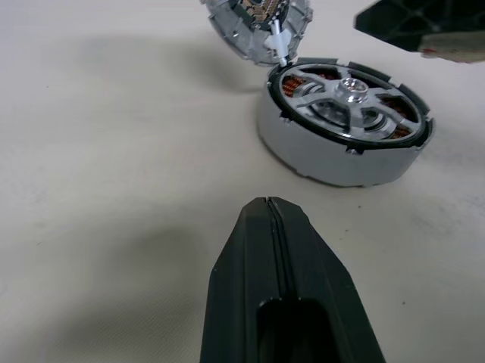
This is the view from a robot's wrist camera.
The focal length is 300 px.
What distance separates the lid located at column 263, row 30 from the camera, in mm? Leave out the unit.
173
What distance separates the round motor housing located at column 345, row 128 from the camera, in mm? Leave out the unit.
149
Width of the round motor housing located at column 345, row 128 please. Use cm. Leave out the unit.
8.5
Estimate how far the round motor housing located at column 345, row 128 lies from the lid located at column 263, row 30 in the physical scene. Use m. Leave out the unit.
0.077
